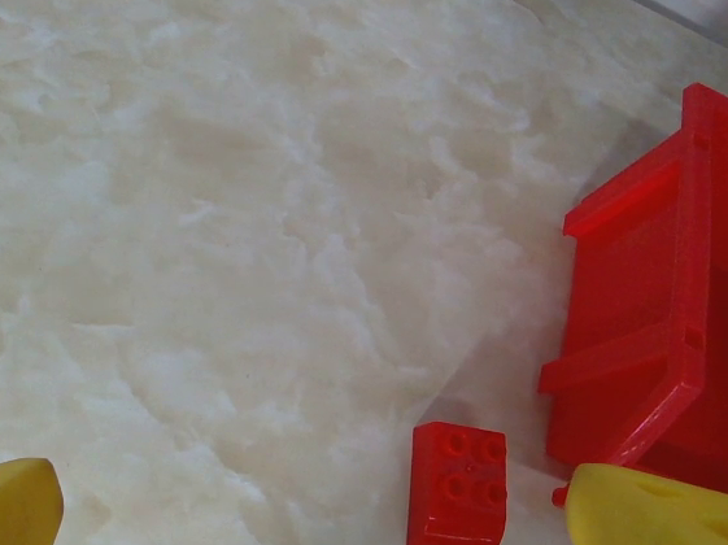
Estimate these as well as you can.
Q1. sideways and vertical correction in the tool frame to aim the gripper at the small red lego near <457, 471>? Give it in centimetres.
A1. 5.4 centimetres right, 7.0 centimetres down.

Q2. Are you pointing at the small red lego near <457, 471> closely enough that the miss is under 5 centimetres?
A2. Nope.

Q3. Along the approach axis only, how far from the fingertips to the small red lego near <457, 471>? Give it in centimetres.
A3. 7.5 centimetres.

